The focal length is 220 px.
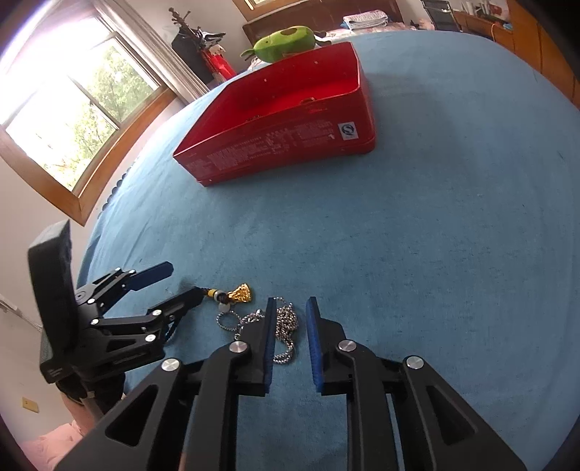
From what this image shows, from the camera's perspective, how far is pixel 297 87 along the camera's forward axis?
0.333 m

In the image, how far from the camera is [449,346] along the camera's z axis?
0.107m

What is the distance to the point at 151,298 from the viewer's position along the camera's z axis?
251 millimetres

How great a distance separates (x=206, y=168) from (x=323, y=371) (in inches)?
10.82

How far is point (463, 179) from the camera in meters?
0.146

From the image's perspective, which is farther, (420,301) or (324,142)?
(324,142)

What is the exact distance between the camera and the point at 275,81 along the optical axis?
1.083ft

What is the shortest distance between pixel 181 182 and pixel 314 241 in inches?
11.41

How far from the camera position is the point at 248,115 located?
36.6 centimetres

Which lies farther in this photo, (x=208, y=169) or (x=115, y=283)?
(x=208, y=169)

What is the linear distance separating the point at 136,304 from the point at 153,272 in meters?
0.107

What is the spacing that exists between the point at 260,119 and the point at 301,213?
0.101 meters

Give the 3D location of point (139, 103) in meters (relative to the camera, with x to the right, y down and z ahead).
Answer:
(-1.363, -1.295, 1.347)

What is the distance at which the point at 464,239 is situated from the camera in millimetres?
130

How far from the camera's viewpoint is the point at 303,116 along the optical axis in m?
0.178

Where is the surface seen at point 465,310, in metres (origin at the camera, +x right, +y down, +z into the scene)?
(0.118, 0.043, 0.111)

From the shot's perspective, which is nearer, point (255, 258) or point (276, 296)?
point (276, 296)

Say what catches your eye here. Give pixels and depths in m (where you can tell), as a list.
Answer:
- blue bench (417, 236): 0.149 m
- red box (290, 120): 0.184 m
- silver chain (285, 328)
